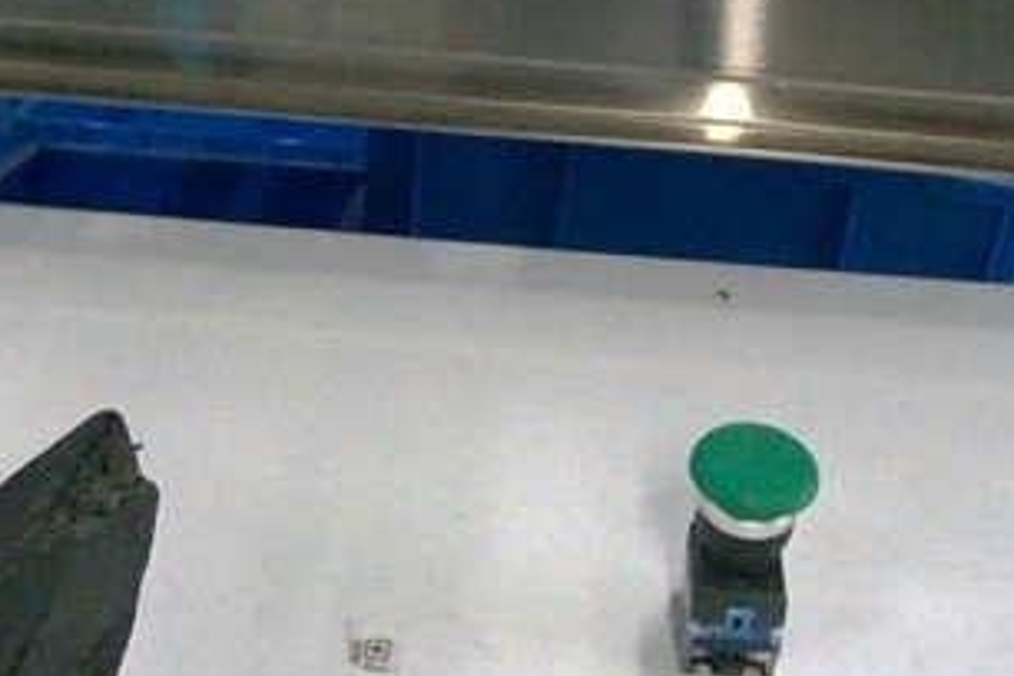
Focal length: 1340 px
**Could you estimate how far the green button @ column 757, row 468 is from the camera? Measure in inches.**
15.3 inches

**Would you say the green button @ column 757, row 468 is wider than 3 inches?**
No

